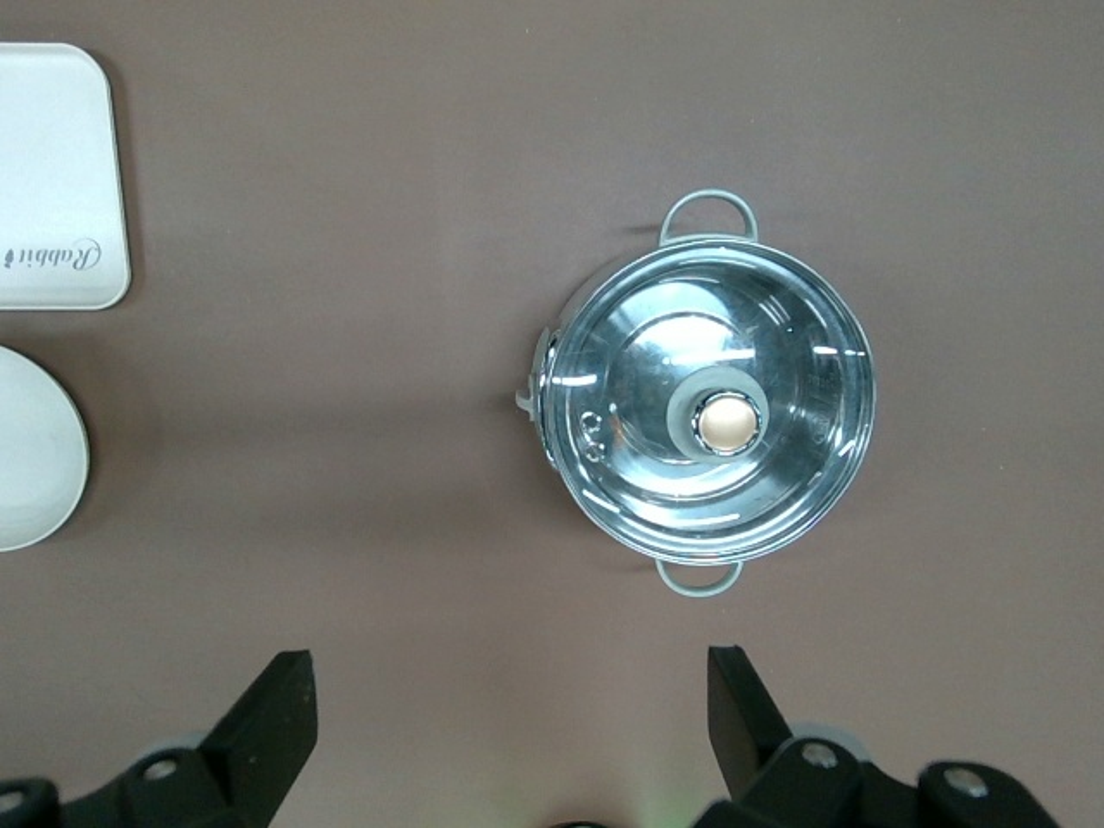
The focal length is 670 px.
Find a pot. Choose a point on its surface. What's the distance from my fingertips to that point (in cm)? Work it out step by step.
Where the fingertips would meet: at (512, 659), depth ≈ 16.4 cm
Pot: at (699, 395), depth ≈ 44.7 cm
Forward = object depth - fingertip depth = 44.7 - 16.4 = 28.3 cm
Right of the fingertips ≈ 10.6 cm
Down from the fingertips ≈ -7.4 cm
Distance = √(forward² + right² + down²) = √(28.3² + 10.6² + (-7.4)²) = 31.1 cm
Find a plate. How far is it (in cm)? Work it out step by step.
Location: (43, 440)
Opposite edges: (44, 373), (44, 539)
Span in pixels = 539 - 373 = 166 px
Real span ≈ 15.6 cm
Distance = focal length · real span / span in pixels = 670 · 15.6 / 166 = 63.0 cm
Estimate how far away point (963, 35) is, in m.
0.562
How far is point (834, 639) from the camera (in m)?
0.659
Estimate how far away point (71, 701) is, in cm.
67.1
